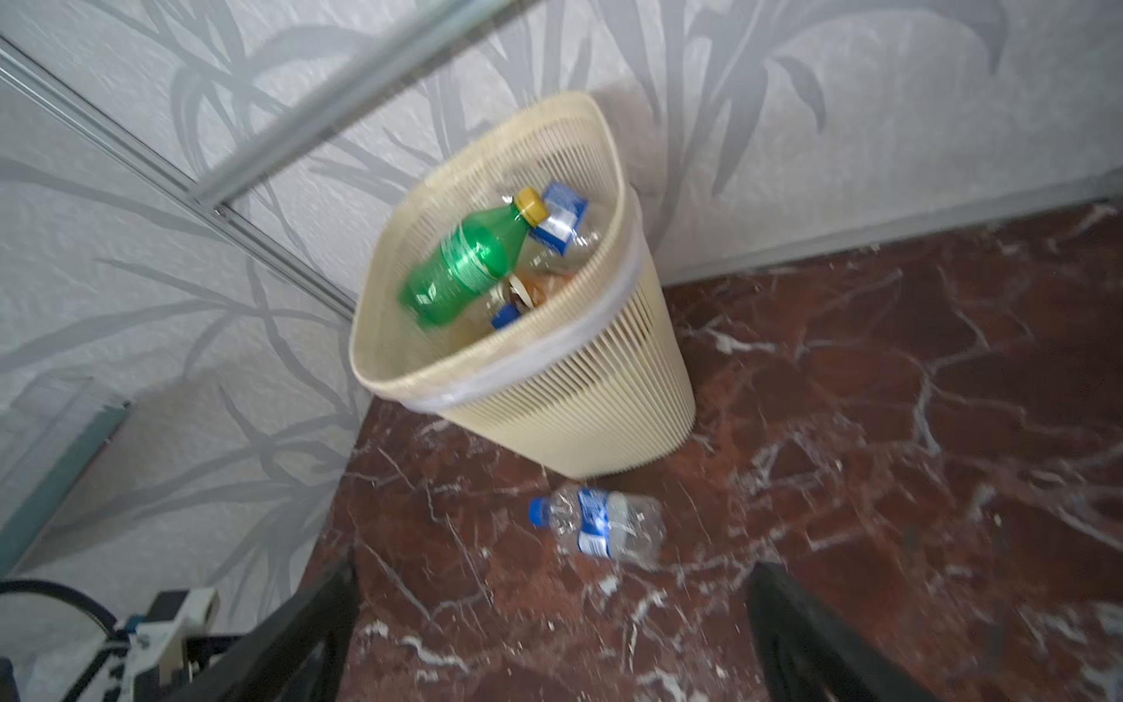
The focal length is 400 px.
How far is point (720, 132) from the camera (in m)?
0.427
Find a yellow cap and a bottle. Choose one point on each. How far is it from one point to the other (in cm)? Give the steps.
Yellow cap: at (528, 203), depth ≈ 35.2 cm
Bottle: at (474, 259), depth ≈ 33.6 cm
Gap across the image ≈ 6.8 cm
Depth gap = 35.2 - 33.6 = 1.6 cm
Total distance = √(gap across the image² + depth gap²) = √(6.8² + 1.6²) = 7.0 cm
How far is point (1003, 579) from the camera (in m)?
0.290
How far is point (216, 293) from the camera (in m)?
0.668
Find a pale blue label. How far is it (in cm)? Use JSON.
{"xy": [594, 498], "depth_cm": 42.0}
